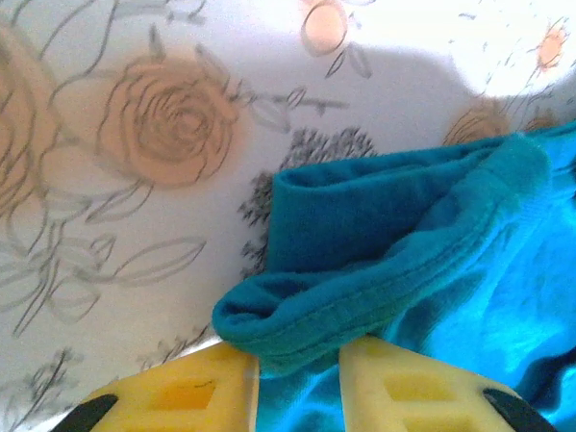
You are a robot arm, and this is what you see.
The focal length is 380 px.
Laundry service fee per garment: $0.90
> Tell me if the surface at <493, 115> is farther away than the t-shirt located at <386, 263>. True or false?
true
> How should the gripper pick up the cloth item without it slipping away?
Pinch a thick fold of the fabric firmly and lift it slowly.
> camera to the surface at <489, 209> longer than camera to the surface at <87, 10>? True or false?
true
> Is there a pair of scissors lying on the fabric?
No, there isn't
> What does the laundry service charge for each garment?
$0.90
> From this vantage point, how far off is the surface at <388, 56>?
100 millimeters
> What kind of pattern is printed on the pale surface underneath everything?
Flowers and leafy stems
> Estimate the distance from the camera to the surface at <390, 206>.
98 millimeters
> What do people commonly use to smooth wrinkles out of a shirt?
An iron
